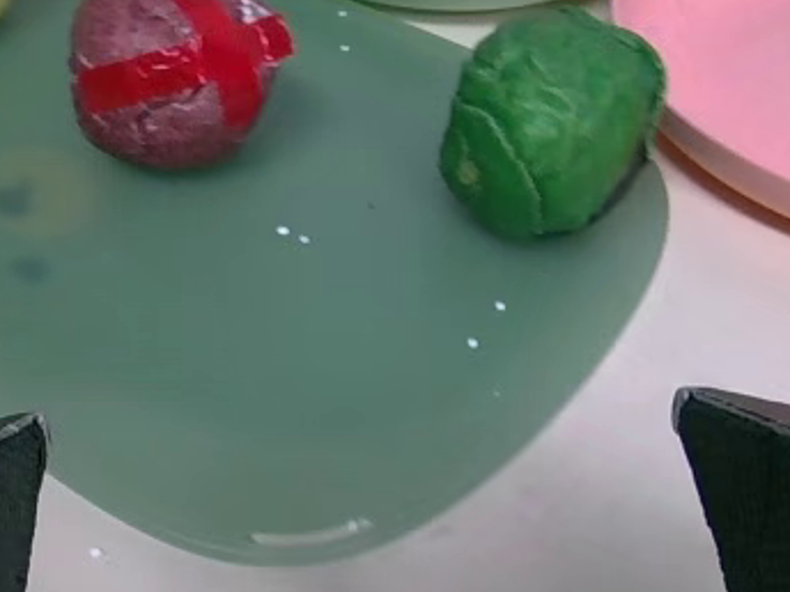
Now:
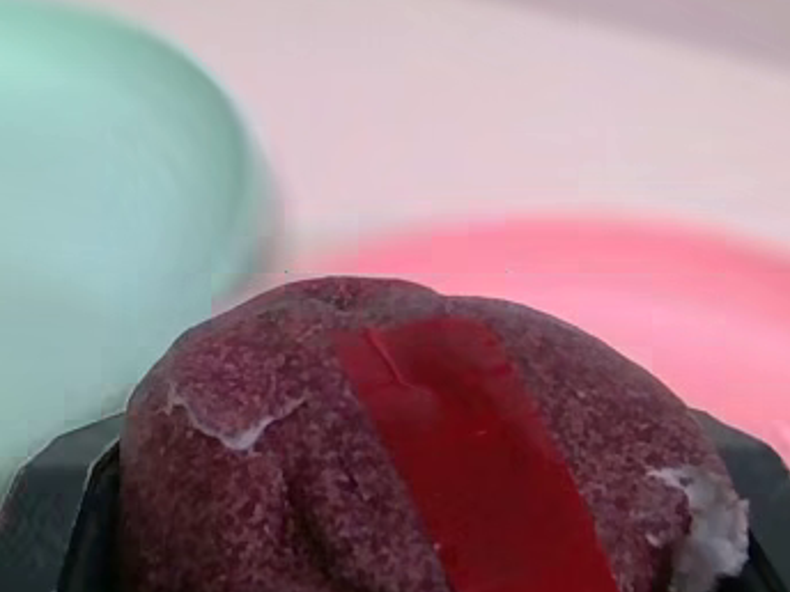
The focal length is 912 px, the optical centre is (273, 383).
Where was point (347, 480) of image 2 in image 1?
moved
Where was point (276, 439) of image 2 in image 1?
moved
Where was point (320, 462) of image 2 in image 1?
moved
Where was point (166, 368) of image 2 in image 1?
moved
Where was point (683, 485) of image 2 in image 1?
moved
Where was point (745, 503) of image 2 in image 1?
on the gripper
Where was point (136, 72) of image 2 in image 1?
out of view
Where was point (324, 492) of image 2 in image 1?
moved
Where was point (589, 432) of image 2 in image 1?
moved
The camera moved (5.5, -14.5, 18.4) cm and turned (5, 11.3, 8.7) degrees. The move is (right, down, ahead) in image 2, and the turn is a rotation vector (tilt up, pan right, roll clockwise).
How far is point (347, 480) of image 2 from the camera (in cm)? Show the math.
Match in image 1: it moved, so can't triangulate
Depth by eye ≈ 6.3 cm
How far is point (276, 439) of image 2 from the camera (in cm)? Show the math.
Match in image 1: it moved, so can't triangulate
Depth by eye ≈ 6.6 cm
